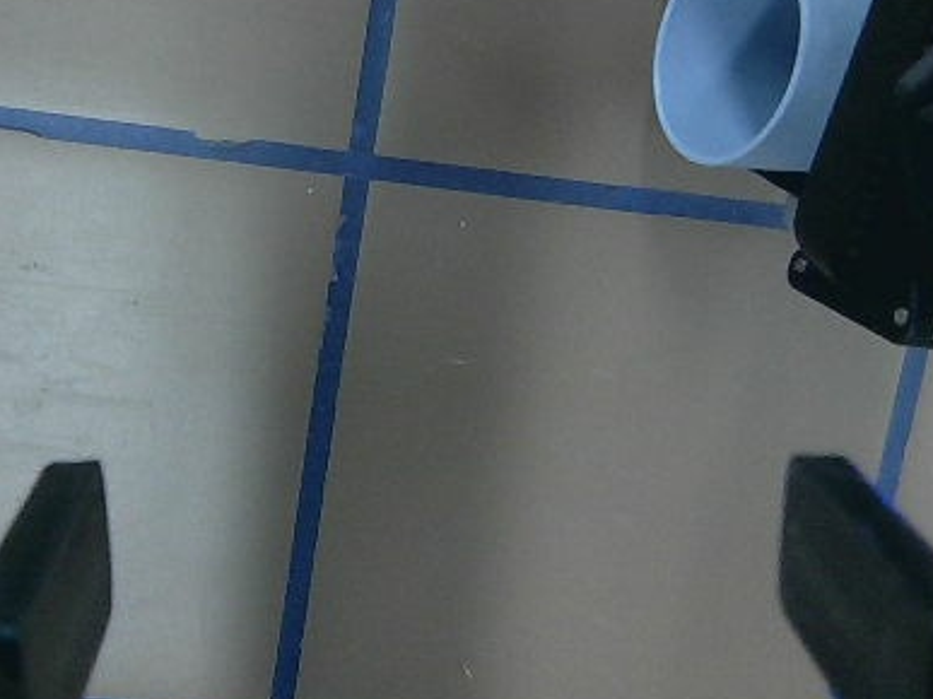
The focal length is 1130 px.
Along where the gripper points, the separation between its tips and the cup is 22.9 cm.
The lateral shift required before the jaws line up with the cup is 11.6 cm right.
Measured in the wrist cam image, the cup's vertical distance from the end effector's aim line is 6.0 cm up.
